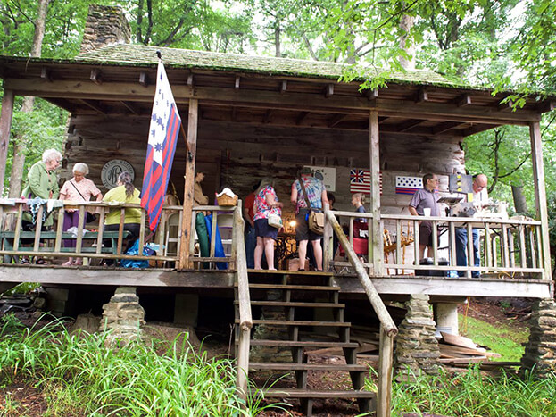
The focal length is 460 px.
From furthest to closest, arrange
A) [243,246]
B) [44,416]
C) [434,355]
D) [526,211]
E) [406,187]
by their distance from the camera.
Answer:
[526,211] → [406,187] → [434,355] → [243,246] → [44,416]

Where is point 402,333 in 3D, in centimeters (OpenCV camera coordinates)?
(184, 184, 674)

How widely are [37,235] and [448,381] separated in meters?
5.93

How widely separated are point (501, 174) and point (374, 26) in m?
10.5

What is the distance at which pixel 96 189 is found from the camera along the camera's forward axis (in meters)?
6.97

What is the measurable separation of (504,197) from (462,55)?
46.0 ft

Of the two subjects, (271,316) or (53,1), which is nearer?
(271,316)

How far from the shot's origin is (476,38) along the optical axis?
15.3m

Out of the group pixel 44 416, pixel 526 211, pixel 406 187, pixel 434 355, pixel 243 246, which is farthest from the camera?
pixel 526 211

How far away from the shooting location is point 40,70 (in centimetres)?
673

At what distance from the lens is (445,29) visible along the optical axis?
1856 cm

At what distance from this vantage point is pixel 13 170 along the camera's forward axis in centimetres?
1433

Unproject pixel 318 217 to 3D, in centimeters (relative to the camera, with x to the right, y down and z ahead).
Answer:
(59, 13, 674)

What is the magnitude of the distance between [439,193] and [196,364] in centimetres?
703

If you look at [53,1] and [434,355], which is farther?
[53,1]

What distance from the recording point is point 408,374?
616cm

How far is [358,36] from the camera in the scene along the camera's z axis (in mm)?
6948

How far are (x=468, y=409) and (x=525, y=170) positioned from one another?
12868 mm

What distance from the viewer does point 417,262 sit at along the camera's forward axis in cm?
667

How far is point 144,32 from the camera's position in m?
19.7

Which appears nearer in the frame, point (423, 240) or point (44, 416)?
point (44, 416)

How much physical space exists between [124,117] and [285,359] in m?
5.89

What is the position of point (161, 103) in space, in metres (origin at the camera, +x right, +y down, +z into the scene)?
(-1.33, -1.20, 5.18)
